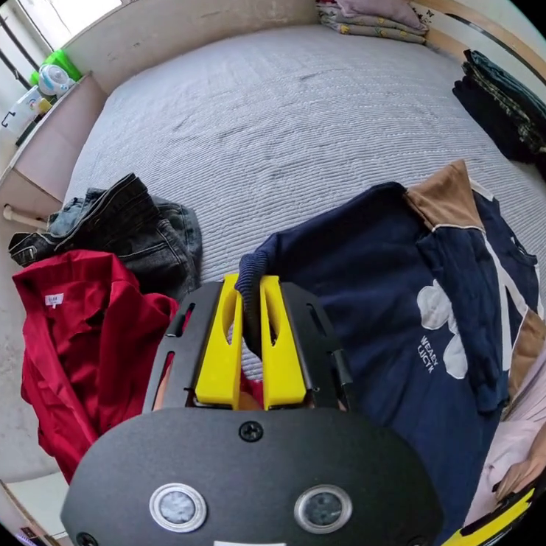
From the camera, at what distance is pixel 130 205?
0.295 meters

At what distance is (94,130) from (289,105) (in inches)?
39.90

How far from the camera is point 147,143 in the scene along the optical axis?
20.26 inches

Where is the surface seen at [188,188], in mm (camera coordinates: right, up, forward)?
(-192, 193, 423)

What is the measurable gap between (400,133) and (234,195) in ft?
1.510

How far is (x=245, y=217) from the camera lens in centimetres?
37.9

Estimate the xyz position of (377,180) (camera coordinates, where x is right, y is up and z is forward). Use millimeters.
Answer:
(217, 187, 370)

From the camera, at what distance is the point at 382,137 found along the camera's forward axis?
40.5 centimetres

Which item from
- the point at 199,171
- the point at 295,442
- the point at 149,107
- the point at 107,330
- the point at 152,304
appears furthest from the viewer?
the point at 149,107

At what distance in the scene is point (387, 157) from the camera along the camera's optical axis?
38.6cm

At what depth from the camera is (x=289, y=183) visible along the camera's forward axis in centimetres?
39.1

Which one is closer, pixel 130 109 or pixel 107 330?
pixel 107 330

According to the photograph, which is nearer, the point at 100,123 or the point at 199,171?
the point at 199,171

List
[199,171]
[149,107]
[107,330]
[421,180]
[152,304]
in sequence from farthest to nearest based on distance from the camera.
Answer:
[149,107], [199,171], [421,180], [152,304], [107,330]

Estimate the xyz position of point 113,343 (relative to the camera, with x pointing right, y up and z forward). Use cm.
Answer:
(-19.6, -8.9, 20.2)

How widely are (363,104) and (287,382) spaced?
2.309 feet

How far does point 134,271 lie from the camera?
0.912ft

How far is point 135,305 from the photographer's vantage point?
8.69 inches

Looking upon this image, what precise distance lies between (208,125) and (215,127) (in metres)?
0.029

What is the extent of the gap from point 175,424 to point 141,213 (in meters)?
0.367

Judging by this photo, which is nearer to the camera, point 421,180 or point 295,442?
point 295,442

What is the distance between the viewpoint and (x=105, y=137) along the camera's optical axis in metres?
0.597

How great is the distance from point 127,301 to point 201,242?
0.621ft
